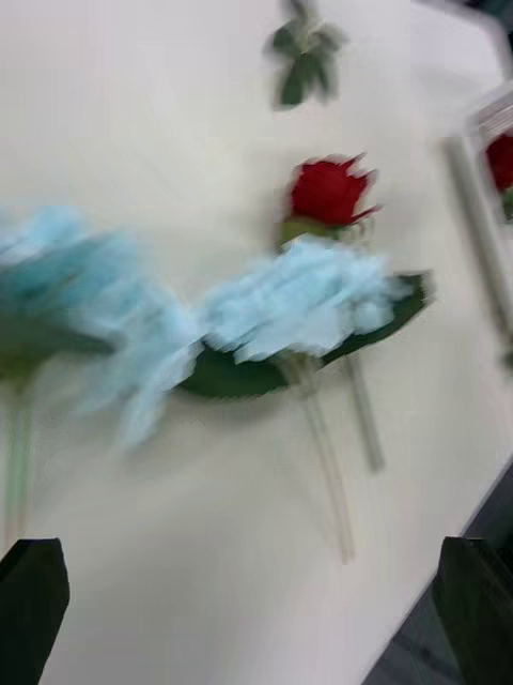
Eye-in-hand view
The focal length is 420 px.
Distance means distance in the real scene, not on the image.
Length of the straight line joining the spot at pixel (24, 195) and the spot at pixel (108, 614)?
It's about 270mm.
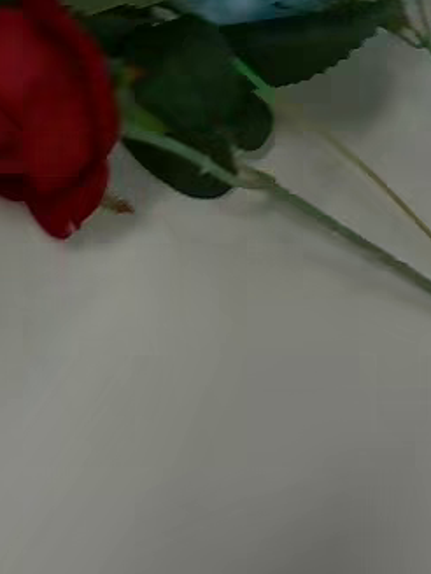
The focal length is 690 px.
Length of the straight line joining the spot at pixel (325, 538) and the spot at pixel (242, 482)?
It's about 43mm.
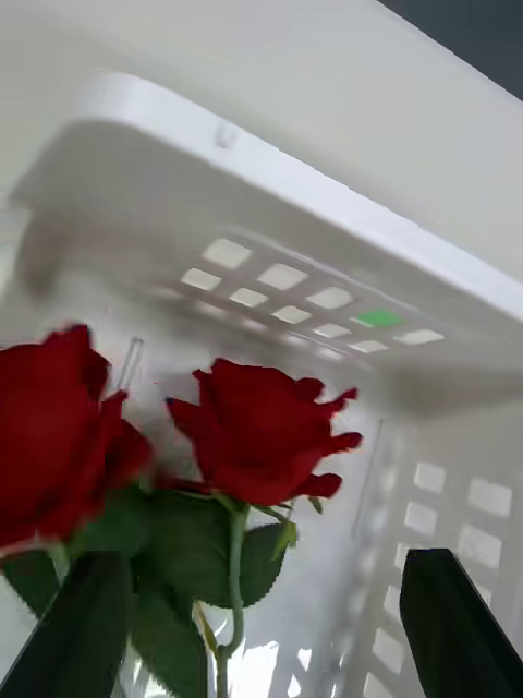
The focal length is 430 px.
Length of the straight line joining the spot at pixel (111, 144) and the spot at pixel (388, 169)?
It's about 217mm.
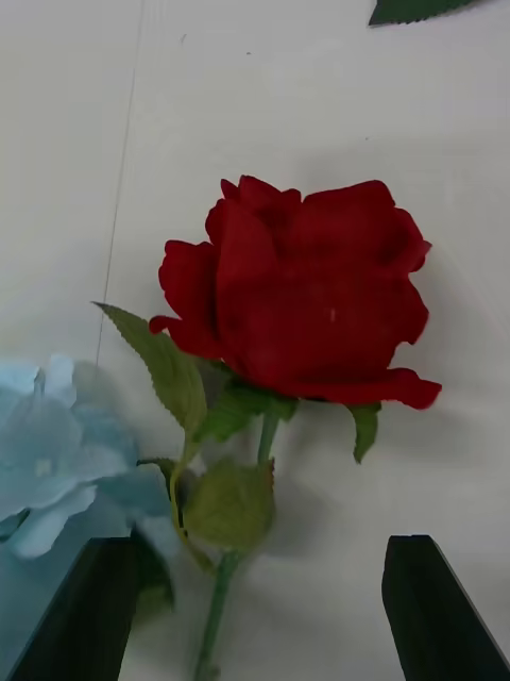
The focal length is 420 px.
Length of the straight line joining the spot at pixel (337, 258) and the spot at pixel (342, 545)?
It's about 113mm.
